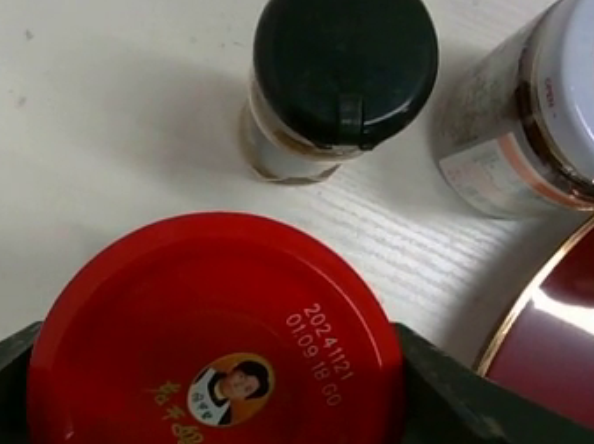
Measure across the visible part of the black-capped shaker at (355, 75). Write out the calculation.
True size ≈ 4.0 cm
Opposite edges: (251, 62), (432, 86)
Apparent size = √((432 − 251)² + (86 − 62)²) = 183 px
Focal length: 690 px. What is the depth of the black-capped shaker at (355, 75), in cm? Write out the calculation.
Depth = focal length × true size ÷ apparent size = 690 × 4.0 ÷ 183 = 15.1 cm
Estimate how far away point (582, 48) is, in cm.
16.0
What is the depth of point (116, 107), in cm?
24.8
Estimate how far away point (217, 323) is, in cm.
11.6
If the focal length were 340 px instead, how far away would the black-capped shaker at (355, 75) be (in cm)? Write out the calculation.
Depth = focal length × true size ÷ apparent size = 340 × 4.0 ÷ 183 = 7.4 cm
